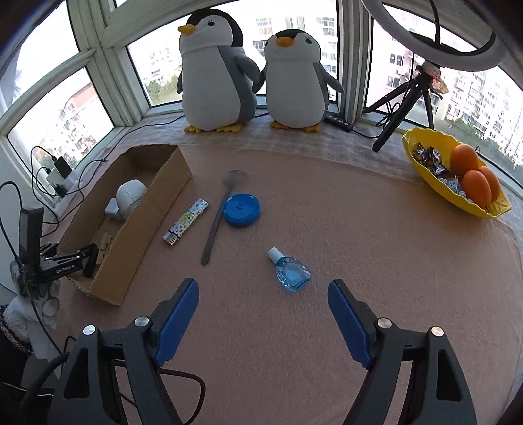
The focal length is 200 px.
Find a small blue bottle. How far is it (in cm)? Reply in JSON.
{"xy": [291, 273], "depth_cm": 20.8}
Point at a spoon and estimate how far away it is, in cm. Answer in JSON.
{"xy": [219, 215], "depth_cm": 27.3}
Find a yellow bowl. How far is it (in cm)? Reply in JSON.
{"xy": [425, 170], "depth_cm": 22.3}
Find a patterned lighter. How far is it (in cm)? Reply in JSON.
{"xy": [186, 222], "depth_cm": 26.6}
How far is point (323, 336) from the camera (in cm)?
17.9
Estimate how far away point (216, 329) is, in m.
0.196
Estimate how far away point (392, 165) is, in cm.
29.6
